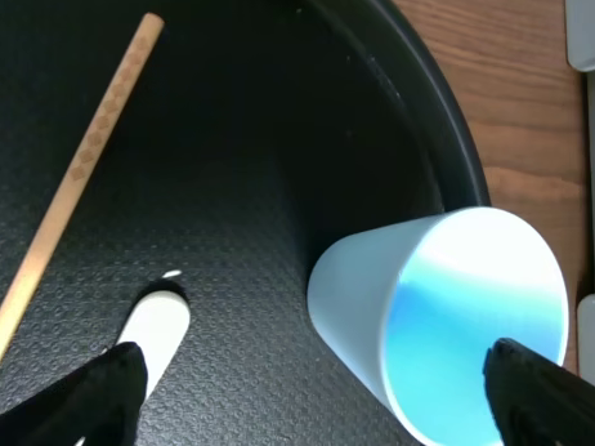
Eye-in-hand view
[INFO] the shallow black tray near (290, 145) distance (gripper tips): 4.8 inches
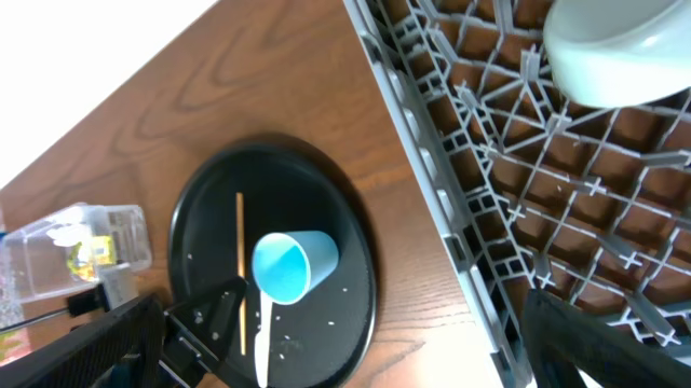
[INFO] the chopstick distance (gripper tips): 17.3 inches
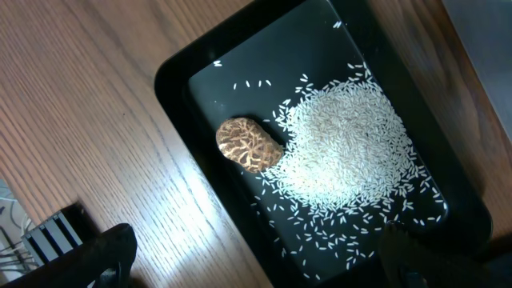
[INFO] the shallow black tray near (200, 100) distance (gripper tips): 7.5 inches
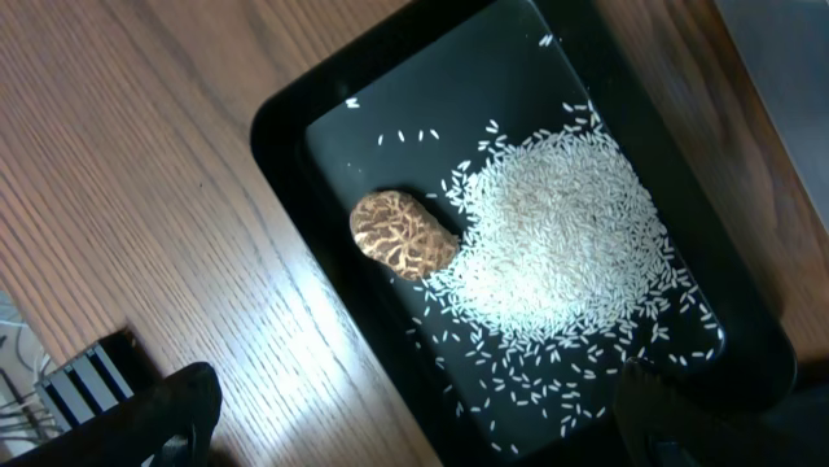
[INFO] the shallow black tray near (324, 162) distance (gripper tips): 7.5 inches
